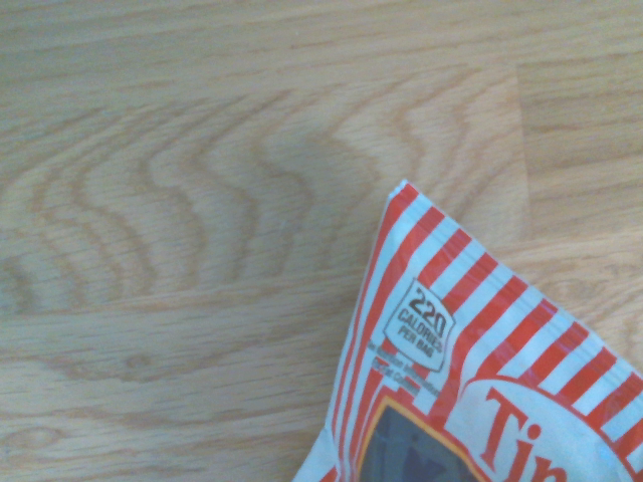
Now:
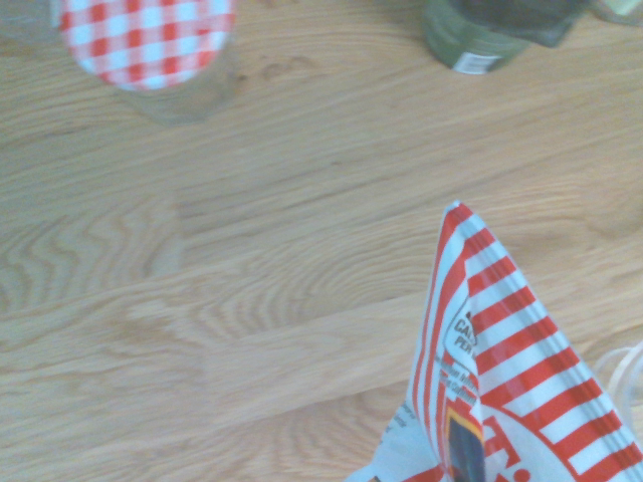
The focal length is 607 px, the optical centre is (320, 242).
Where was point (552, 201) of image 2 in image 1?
out of view
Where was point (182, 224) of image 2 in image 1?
[531, 143]
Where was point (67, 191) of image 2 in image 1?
[297, 32]
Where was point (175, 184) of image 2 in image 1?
[528, 51]
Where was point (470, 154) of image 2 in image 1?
out of view
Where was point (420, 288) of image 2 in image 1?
out of view
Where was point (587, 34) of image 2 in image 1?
out of view
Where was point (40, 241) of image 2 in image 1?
[228, 142]
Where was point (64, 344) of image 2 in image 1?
[262, 375]
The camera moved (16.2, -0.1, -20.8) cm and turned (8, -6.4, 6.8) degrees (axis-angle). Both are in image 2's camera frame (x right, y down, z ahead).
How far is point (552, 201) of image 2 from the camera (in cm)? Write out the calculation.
Match in image 1: out of view, so can't triangulate
Depth by eye ≈ 38.9 cm
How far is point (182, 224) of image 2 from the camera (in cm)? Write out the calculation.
Match in image 1: (531, 143)
Lens distortion: small
Without the rotation = (531, 143) rotated by (-8, 6.4, -6.8) degrees = (597, 197)
Shift in x = 597 - 182 = 415 px
Pixels from centre = 597 - 320 = 277 px
Depth = (focal length × move right - pixels from centre × move ahead) / shift = (607 × 16.2 - 277 × (-20.8)) / 415 = (9833.4 - (-5761.6)) / 415 = 15595 / 415 = 37.6 cm
